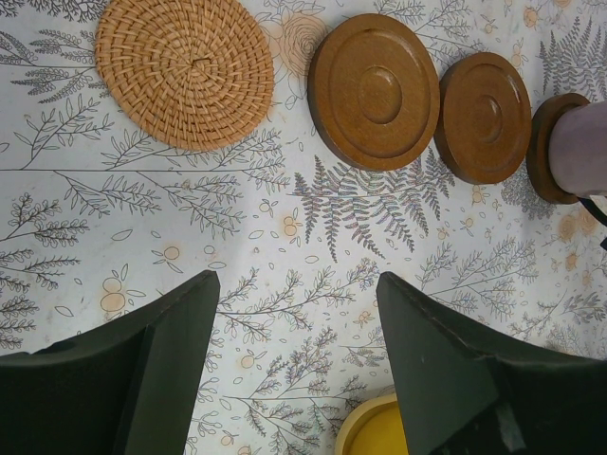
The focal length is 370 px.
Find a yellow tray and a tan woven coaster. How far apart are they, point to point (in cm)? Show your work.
Yellow tray: pixel (372, 430), depth ≈ 28.2 cm
Tan woven coaster: pixel (184, 65), depth ≈ 21.0 cm
Offset across the image ≈ 27.6 cm
Depth offset = 28.2 - 21.0 = 7.2 cm
Total distance = √(offset across the image² + depth offset²) = √(27.6² + 7.2²) = 28.5 cm
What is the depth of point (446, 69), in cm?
29.9
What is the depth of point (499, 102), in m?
0.316
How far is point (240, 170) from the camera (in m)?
0.235
